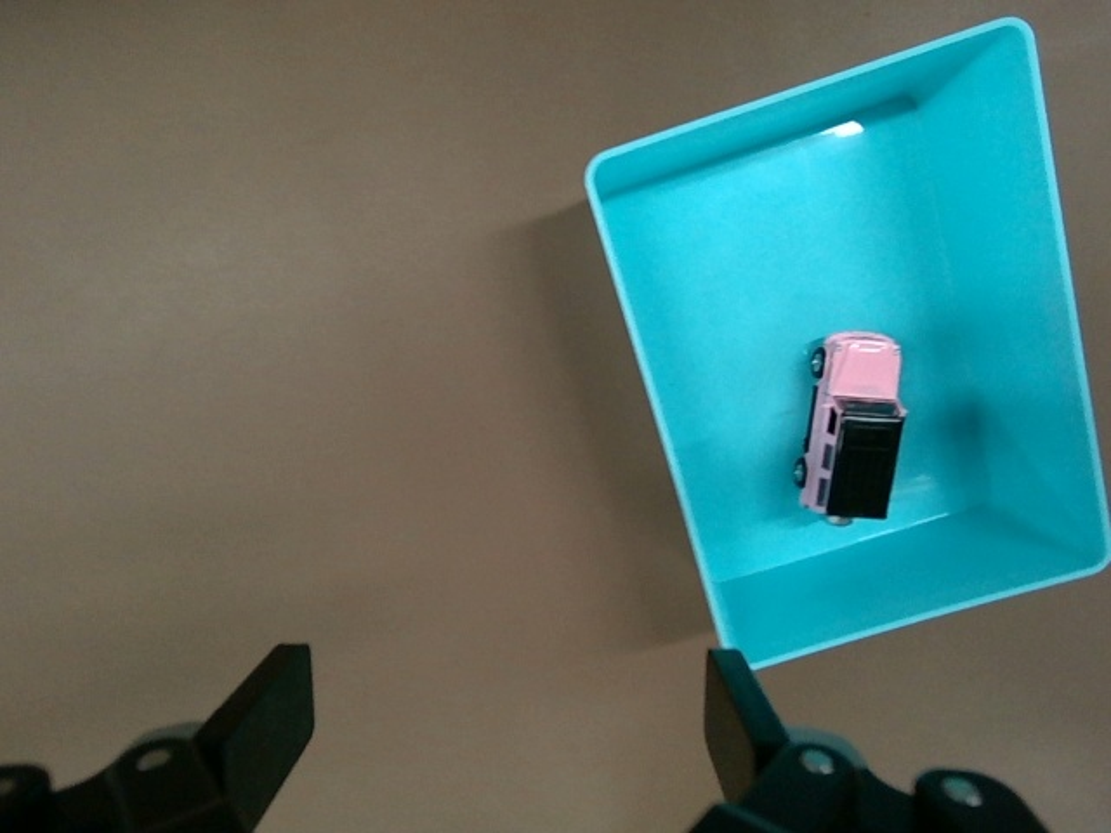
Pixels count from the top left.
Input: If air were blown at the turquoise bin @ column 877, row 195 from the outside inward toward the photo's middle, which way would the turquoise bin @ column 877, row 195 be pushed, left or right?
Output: Left.
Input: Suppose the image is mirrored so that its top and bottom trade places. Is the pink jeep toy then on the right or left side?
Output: Right.
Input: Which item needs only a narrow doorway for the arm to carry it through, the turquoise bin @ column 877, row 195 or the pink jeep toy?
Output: The pink jeep toy.
